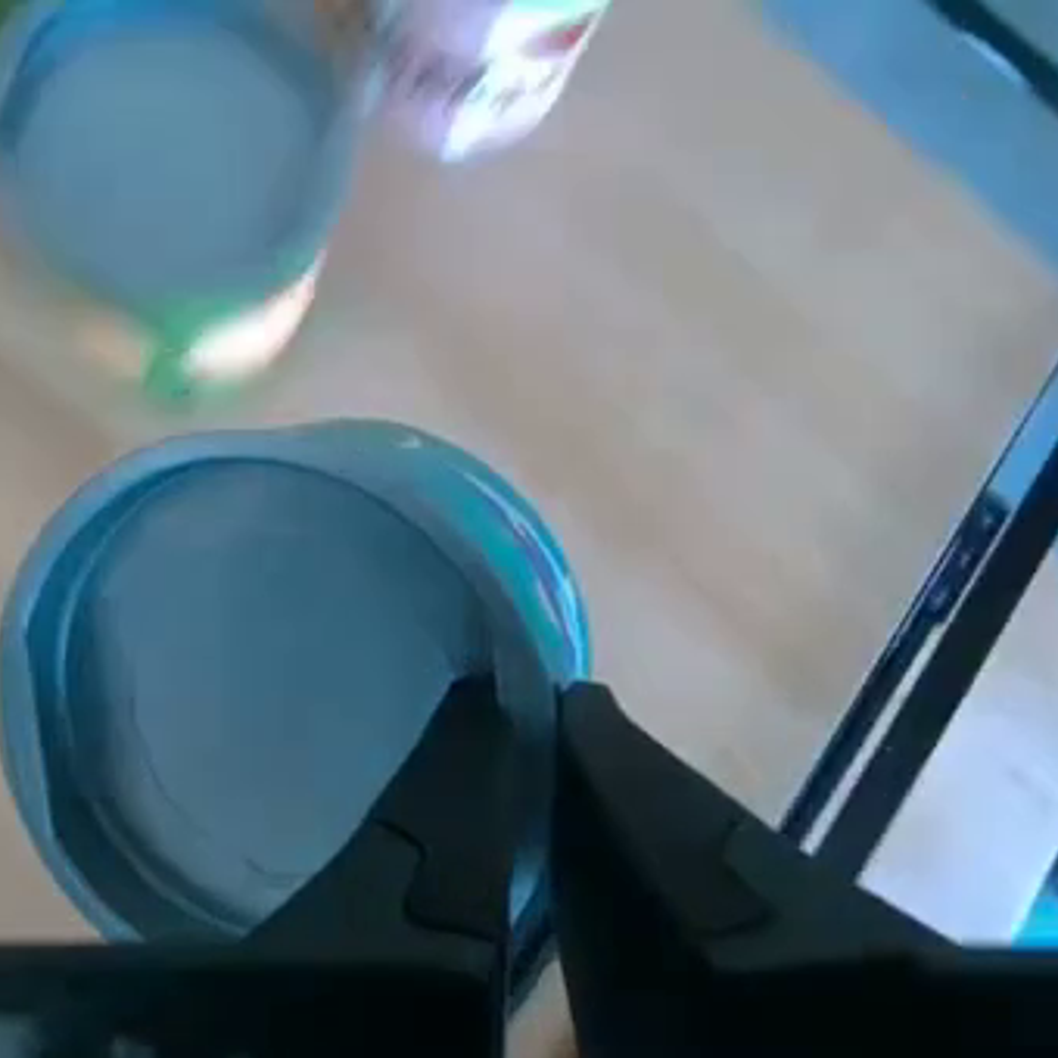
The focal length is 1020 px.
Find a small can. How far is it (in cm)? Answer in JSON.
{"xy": [480, 51], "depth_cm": 21.3}
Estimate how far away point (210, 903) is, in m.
0.122
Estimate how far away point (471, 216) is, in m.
0.248
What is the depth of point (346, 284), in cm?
23.9
